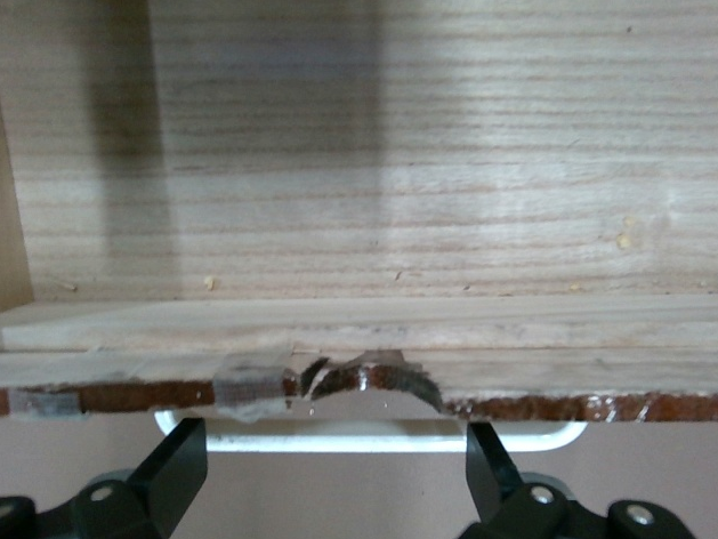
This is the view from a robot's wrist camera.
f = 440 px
Which one is closer to the lens, pixel x=161, y=216 or pixel x=226, y=487, in this image?
Answer:
pixel x=161, y=216
Depth order question: does pixel x=53, y=457 come after pixel x=325, y=38 going away from the camera?
Answer:
Yes.
What is the direct line distance between pixel x=325, y=38 and pixel x=226, y=487? Answer in cm.
Answer:
31.5
Does pixel x=158, y=343 appear closer to the camera than pixel x=436, y=292 in this picture?
Answer:
Yes.
